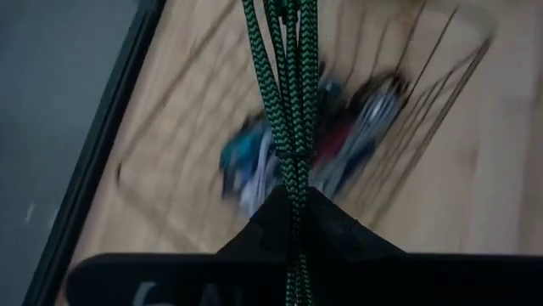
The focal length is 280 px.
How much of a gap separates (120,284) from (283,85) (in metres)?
0.088

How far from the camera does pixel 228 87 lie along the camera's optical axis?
1.318ft

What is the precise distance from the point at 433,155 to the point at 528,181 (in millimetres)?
91

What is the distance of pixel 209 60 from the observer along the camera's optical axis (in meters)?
0.424

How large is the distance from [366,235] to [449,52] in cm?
36.1

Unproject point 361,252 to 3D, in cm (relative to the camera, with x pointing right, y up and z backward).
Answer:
(1.9, -2.1, -6.0)

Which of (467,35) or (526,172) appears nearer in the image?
(526,172)

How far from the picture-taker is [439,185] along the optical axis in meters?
0.300

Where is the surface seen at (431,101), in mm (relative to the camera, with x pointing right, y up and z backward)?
(188, 64, -325)

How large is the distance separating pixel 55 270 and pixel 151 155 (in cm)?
20.7

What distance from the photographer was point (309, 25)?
0.332 ft

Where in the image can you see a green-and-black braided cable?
(291, 101)

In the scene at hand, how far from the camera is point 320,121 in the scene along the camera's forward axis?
352mm

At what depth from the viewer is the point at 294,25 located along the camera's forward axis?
0.341ft

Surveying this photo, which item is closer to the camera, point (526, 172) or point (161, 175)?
point (526, 172)

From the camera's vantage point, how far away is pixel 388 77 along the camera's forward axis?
1.135ft

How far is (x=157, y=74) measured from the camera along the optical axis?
0.443m

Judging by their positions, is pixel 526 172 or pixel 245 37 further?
pixel 245 37
